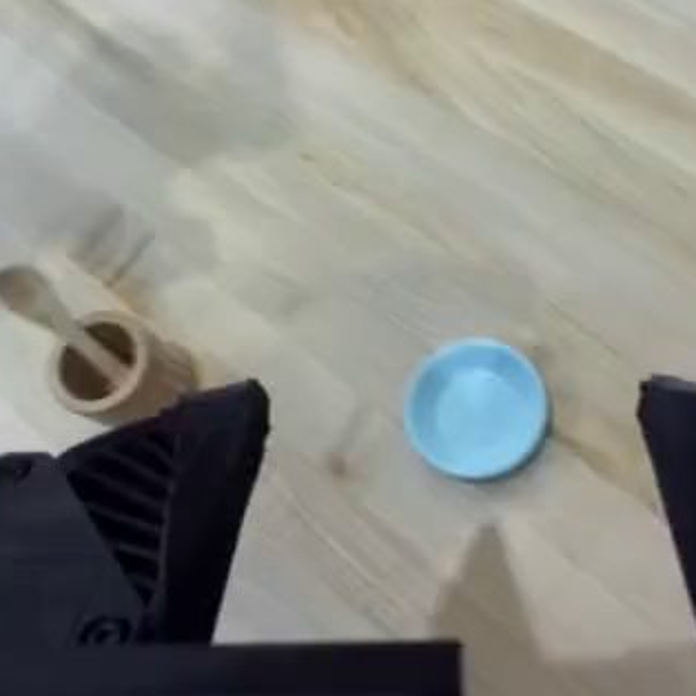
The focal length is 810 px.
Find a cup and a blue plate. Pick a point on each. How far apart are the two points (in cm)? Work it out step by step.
Cup: at (103, 364), depth ≈ 45.4 cm
Blue plate: at (475, 408), depth ≈ 45.3 cm
Difference across the image ≈ 21.0 cm
Depth difference = 45.4 - 45.3 = 0.1 cm
Total distance = √(difference across the image² + depth difference²) = √(21.0² + 0.1²) = 21.0 cm
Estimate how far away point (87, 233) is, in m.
0.533
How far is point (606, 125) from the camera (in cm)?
50.8
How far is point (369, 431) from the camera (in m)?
0.462
